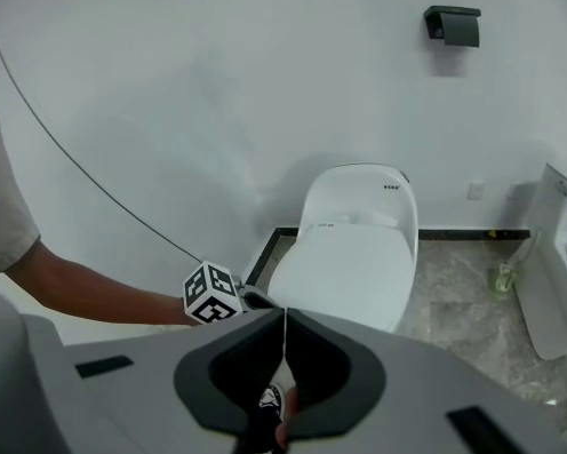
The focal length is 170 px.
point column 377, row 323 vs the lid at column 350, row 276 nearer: point column 377, row 323
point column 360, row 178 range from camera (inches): 20.8
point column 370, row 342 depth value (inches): 2.5
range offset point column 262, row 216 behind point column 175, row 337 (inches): 44.2
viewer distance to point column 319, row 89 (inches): 23.0
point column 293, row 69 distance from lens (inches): 21.8
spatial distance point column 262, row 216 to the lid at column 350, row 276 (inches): 32.4
